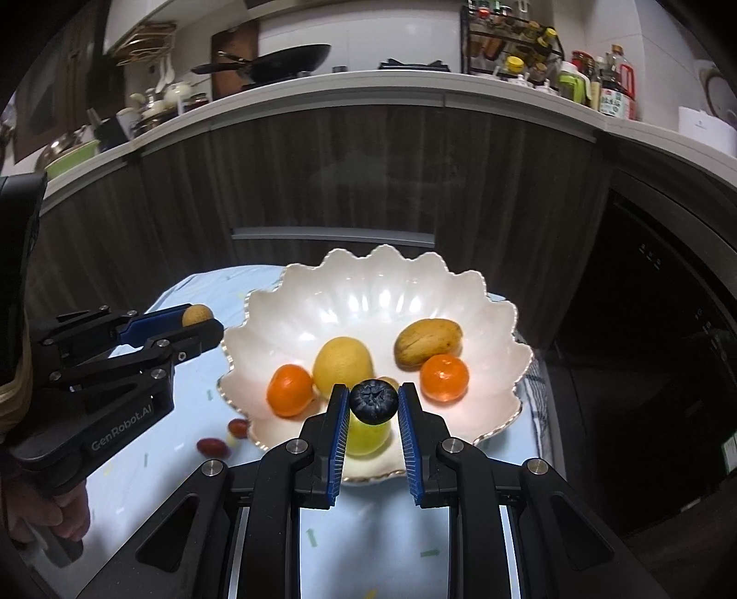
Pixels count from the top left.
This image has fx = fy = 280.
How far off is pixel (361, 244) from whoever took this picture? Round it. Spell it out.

Seventy-one centimetres

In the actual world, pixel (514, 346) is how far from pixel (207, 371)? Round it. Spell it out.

Thirty-three centimetres

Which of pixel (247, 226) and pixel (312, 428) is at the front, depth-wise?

Pixel (312, 428)

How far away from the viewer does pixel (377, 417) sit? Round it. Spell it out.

Eleven centimetres

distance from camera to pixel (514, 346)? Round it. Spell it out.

Twenty-four centimetres

